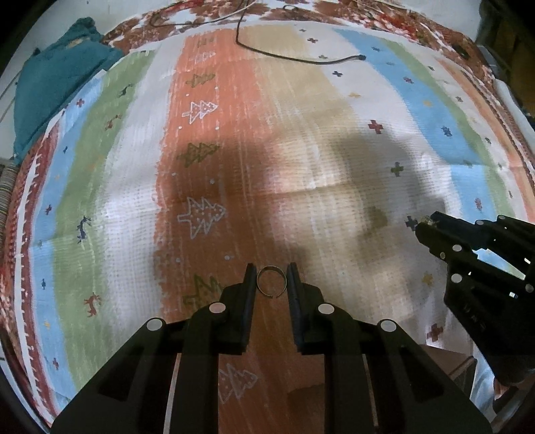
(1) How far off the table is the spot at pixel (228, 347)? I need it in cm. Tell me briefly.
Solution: It's 8.2 centimeters up.
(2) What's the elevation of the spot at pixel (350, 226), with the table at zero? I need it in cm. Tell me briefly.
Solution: It's 0.0 centimeters up.
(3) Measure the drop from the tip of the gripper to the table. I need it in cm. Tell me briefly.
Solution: I'd estimate 1.9 centimeters.
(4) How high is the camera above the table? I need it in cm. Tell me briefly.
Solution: The camera is at 15.4 centimeters.
